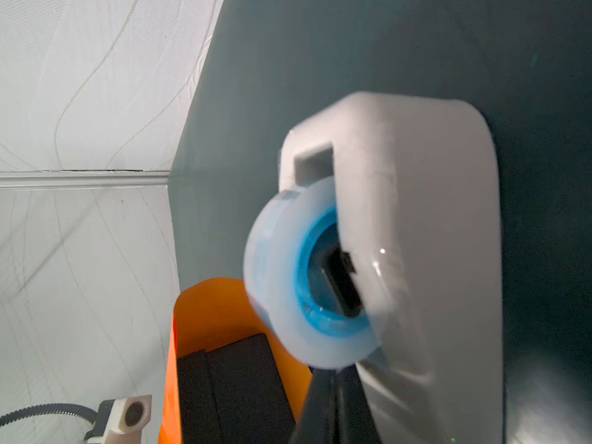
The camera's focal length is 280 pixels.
Question: Need the farther of point x=520, y=385 and point x=227, y=63 from the camera.
Answer: Point x=227, y=63

Question: What depth would a depth sensor at the camera report for point x=15, y=272 (millimetres)?
Answer: ~655 millimetres

Question: Find the real distance, not the image one, between point x=150, y=292 and point x=520, y=385. (Unit: millimetres)
Answer: ~805 millimetres

Question: How far away does point x=580, y=372 sit from the point where this was shot (millimetres)?
Answer: ~71 millimetres

Question: How far into the scene is point x=521, y=415, counting from the camera (millimetres)?
Answer: ~85 millimetres

Question: So how far is point x=227, y=63 from point x=521, y=415 (millimetres)?
Answer: ~343 millimetres

Question: What distance is point x=150, y=292 from the camera at (millimetres)?
Answer: ~752 millimetres

Question: Let me know the depth of point x=312, y=155. (Unit: millimetres)
Answer: ~82 millimetres

